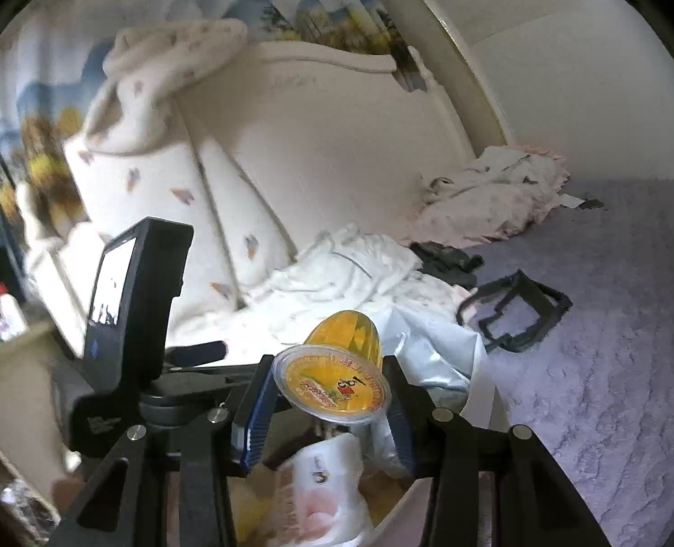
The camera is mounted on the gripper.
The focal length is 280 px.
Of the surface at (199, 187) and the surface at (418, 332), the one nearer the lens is the surface at (418, 332).
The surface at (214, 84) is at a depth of 51.8 centimeters.
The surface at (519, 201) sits 54.6 centimeters from the camera.
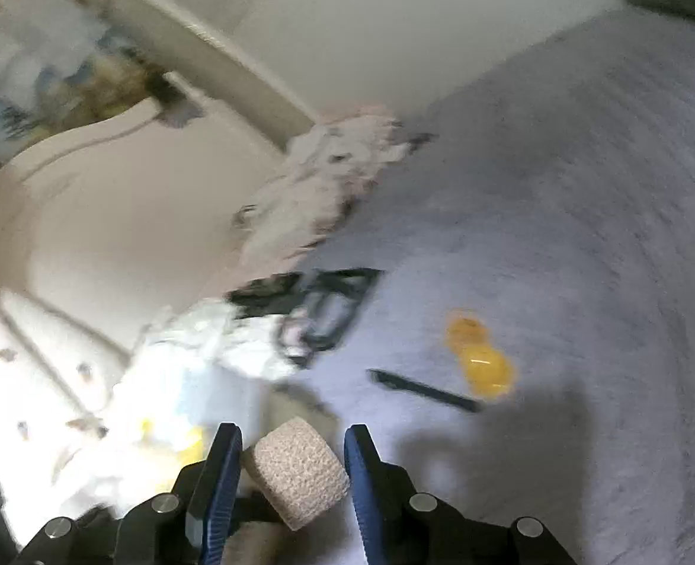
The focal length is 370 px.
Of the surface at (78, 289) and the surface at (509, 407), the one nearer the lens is the surface at (509, 407).
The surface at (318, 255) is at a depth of 74.1 centimeters.
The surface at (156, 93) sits 96.9 centimeters from the camera.
